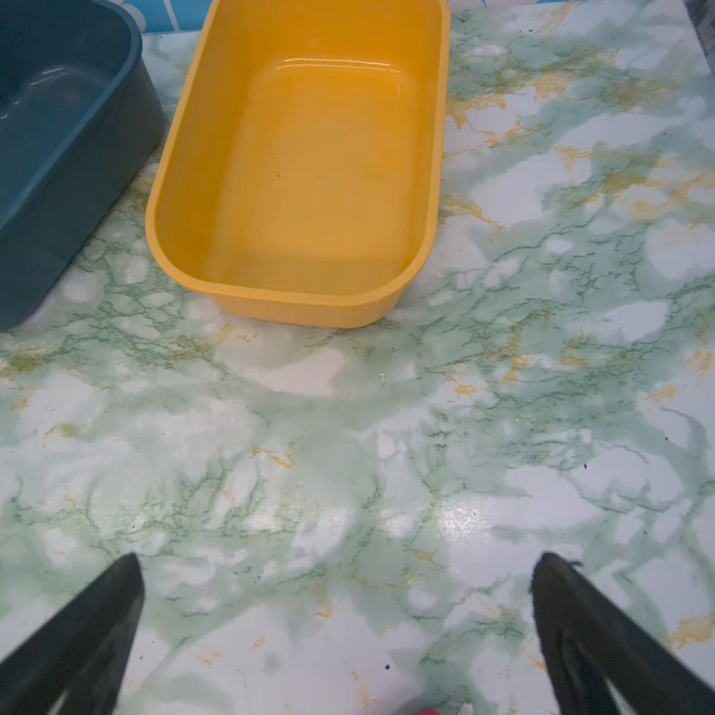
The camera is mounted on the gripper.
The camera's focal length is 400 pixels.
Should the TCP slide left or right to align with the yellow tub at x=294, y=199?
A. left
B. right
A

tcp to the yellow tub along the approach axis, how far
A. 50.9 cm
B. 210.7 cm
C. 25.0 cm
D. 103.6 cm
C

